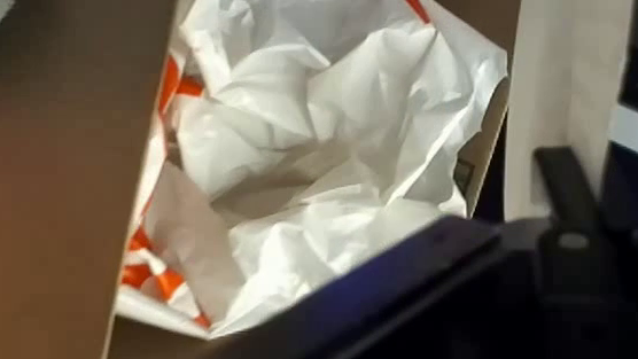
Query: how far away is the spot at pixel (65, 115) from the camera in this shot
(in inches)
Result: 15.8 in.
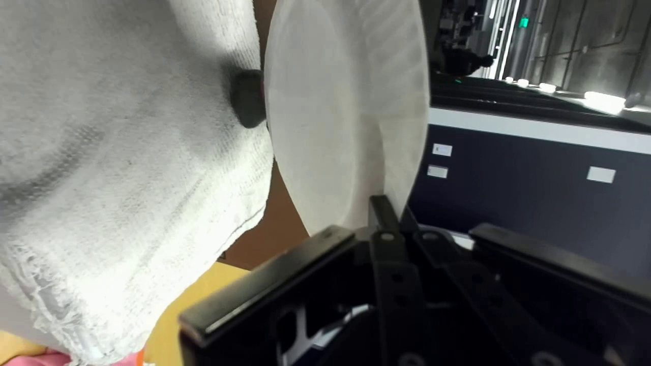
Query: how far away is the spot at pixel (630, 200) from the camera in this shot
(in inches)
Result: 73.5 in.
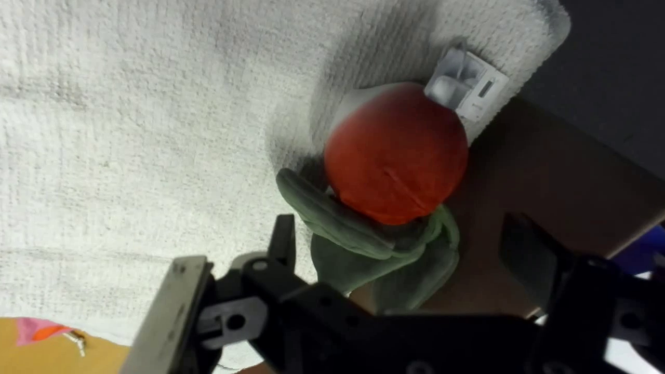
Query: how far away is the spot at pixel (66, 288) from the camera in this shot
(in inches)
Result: 10.6 in.
